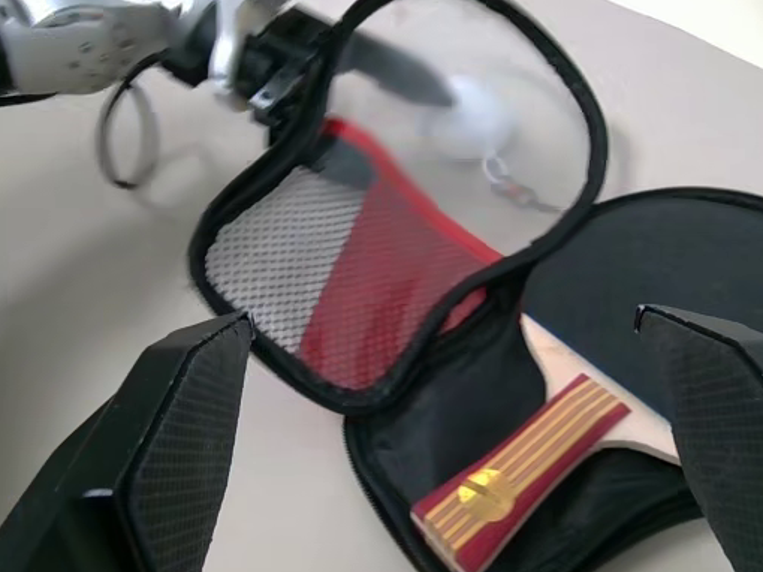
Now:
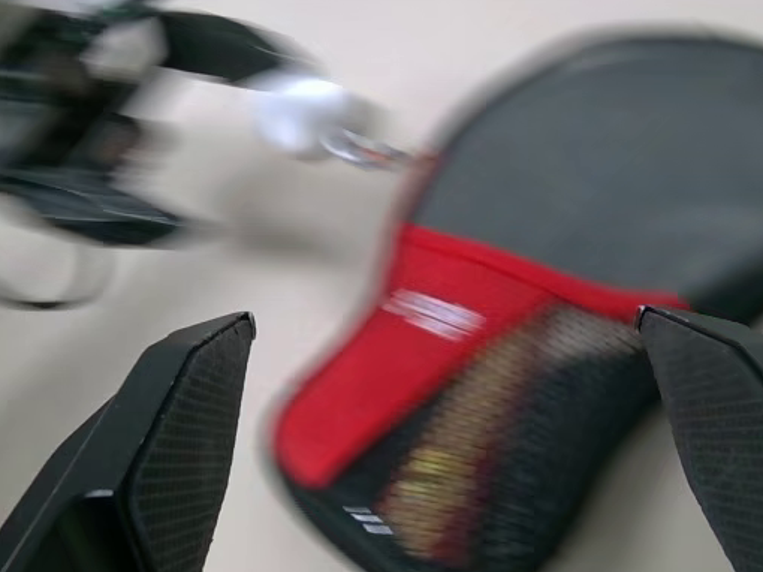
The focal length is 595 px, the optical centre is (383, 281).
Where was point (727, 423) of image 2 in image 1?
on the gripper
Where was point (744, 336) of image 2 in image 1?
on the gripper
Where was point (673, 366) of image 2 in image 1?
on the gripper
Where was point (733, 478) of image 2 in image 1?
on the gripper
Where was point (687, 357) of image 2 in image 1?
on the gripper
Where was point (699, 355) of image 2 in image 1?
on the gripper
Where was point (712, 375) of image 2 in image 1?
on the gripper
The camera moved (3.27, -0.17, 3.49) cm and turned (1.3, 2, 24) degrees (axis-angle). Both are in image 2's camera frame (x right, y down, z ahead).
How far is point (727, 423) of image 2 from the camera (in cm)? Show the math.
In image 1: it moves with the camera, so can't triangulate
Estimated depth ≈ 7.8 cm
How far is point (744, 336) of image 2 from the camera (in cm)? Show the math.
In image 1: it moves with the camera, so can't triangulate
Estimated depth ≈ 8.1 cm
